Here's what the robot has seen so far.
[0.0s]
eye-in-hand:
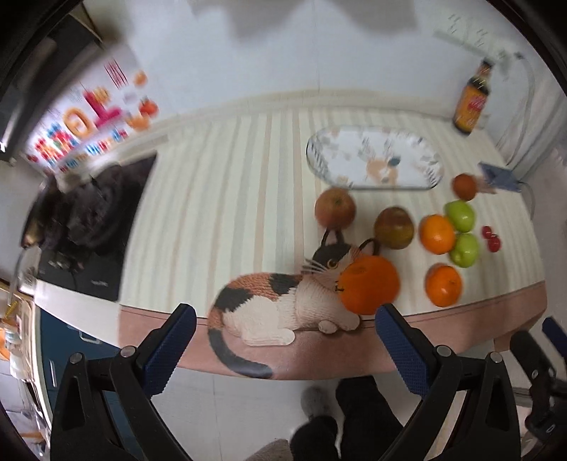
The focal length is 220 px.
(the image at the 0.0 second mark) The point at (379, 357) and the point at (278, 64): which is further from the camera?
The point at (278, 64).
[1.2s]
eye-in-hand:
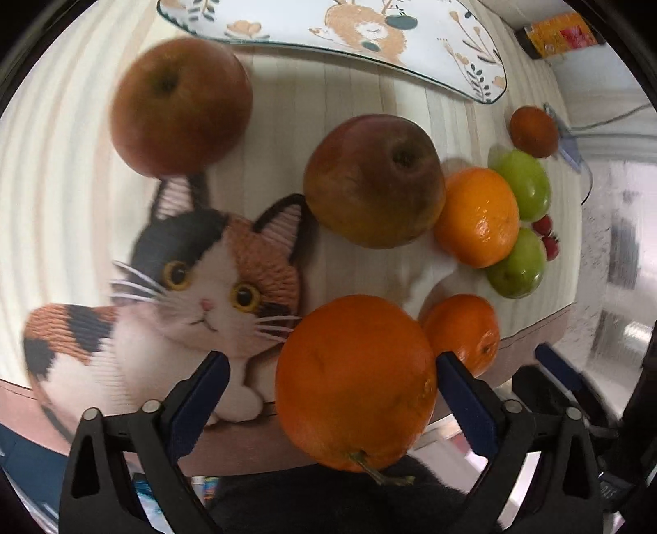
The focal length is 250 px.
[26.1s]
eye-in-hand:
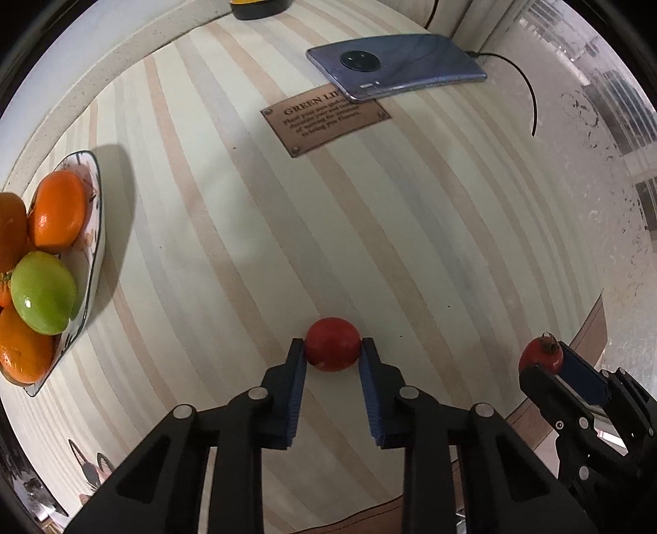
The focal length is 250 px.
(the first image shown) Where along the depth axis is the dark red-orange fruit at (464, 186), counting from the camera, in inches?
11.6 inches.
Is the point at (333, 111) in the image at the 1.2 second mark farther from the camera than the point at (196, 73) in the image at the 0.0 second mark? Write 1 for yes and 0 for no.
0
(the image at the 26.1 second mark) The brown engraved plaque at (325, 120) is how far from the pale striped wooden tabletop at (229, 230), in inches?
3.5 inches.
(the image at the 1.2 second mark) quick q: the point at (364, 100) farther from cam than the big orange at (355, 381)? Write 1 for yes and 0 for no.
1
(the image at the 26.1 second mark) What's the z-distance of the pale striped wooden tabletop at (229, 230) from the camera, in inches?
5.1 inches.
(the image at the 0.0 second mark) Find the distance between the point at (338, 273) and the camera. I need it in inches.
12.3 inches.
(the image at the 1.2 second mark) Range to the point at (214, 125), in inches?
2.8 inches.
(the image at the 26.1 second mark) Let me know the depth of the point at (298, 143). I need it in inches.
5.3 inches.
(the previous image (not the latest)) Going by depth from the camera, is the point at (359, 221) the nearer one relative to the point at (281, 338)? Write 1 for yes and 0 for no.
1
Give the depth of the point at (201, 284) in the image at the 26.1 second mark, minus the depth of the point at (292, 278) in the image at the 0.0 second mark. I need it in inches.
-7.6 inches.
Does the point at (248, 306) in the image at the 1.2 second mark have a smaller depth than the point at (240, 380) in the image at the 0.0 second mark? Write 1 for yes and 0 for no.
1
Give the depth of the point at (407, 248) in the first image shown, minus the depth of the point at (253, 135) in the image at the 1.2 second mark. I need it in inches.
7.8 inches.
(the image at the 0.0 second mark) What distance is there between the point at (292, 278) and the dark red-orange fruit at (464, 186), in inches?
14.3 inches.
